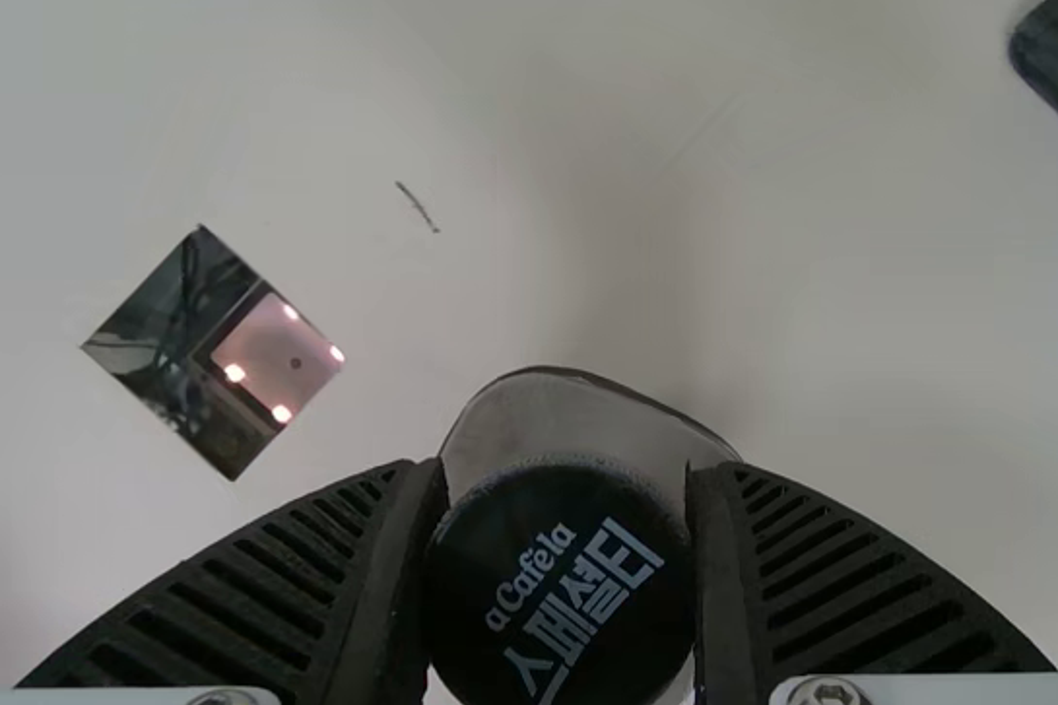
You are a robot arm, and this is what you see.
For the scanner @ [216, 348], the width is 7.0 cm.
The photo places the bottle @ [562, 601] at a depth of 10.1 cm.
